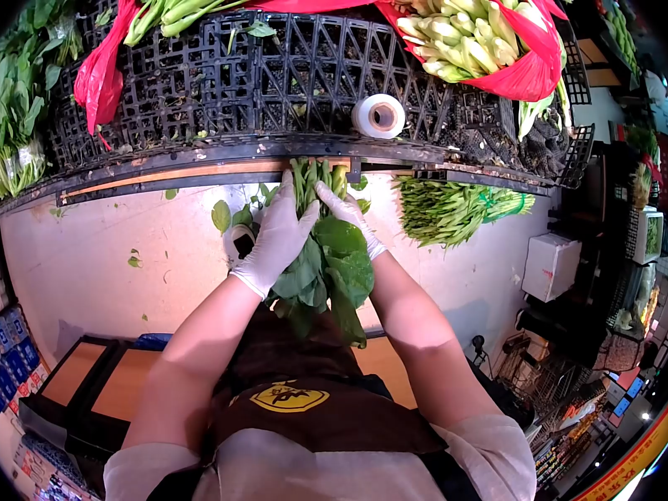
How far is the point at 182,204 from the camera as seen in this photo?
0.981m

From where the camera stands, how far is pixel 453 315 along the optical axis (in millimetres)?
1629

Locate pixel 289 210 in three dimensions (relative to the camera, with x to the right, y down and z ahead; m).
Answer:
(-0.060, -0.054, 0.339)

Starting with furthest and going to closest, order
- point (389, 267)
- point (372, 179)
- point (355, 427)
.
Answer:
point (372, 179), point (389, 267), point (355, 427)

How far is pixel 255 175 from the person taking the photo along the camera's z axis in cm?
53.0

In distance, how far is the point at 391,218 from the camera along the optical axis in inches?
48.69

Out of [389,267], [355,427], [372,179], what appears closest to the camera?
[355,427]

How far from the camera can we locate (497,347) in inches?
70.36

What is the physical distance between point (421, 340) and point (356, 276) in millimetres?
125

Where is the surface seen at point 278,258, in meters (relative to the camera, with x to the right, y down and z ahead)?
(-0.072, 0.010, 0.328)

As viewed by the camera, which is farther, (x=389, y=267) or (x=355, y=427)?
(x=389, y=267)

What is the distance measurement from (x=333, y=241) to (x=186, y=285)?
1.018 metres

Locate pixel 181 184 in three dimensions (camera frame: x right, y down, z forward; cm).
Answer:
(-34.3, -15.0, 49.4)

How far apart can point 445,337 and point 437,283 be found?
123.6cm

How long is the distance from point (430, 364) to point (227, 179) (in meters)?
0.521

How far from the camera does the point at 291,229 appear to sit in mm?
332

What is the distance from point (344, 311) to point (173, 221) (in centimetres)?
98.9

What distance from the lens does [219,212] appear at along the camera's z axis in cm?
104.0

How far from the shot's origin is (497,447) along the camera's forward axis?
0.146 metres

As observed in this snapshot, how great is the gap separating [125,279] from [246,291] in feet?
3.771

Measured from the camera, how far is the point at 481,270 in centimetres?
149.3

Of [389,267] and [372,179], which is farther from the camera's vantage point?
[372,179]
